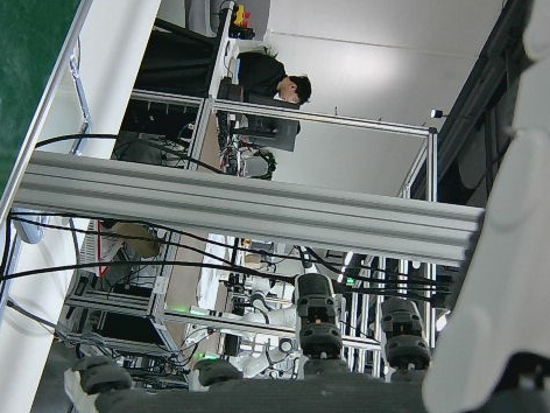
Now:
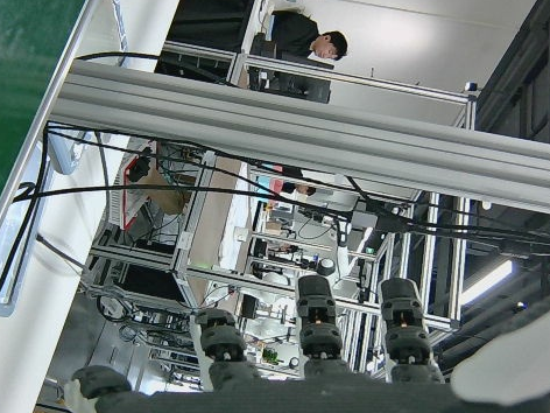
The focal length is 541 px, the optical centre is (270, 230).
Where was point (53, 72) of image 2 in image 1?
[8, 185]
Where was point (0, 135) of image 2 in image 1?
out of view
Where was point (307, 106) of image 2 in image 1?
[251, 184]
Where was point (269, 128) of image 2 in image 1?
[217, 207]
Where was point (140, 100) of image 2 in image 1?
[96, 186]
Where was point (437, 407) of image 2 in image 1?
on the gripper
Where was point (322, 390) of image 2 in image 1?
on the gripper
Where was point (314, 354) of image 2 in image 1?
on the gripper
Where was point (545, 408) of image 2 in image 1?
on the gripper
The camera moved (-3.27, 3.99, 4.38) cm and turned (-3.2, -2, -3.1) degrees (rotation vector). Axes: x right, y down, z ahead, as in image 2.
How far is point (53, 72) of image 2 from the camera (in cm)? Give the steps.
In image 1: (8, 185)
Lens distortion: small
With the camera's turn undone = (8, 185) rotated by (3.2, 2, 3.1) degrees = (33, 142)
Disparity in y = 142 − 72 = 70 px
Pixels from centre = 142 − 230 = -88 px
Depth = (focal length × move down − pixels from centre × move ahead) / disparity = (541 × 3.99 − (-88) × 4.38) / 70 = (2158.59 − (-385.44)) / 70 = 2544.03 / 70 = 36.3 cm
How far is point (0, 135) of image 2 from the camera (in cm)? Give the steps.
In image 1: out of view, so can't triangulate
Depth by eye ≈ 31.6 cm
